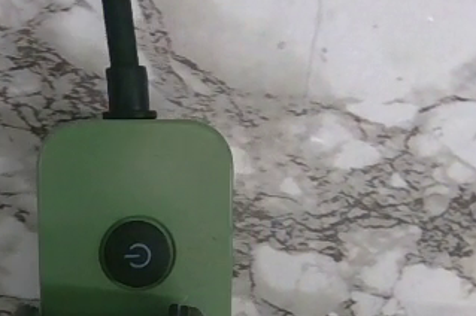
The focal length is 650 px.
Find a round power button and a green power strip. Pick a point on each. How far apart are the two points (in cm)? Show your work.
Round power button: pixel (139, 254), depth: about 14.7 cm
Green power strip: pixel (135, 191), depth: about 14.6 cm
Difference across the image: about 1.4 cm
Depth difference = 14.7 - 14.6 = 0.1 cm
Total distance = sqrt(difference across the image^2 + depth difference^2) = sqrt(1.4^2 + 0.1^2) = 1.4 cm
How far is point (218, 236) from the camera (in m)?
0.15
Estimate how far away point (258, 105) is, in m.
0.21
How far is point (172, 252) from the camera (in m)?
0.15
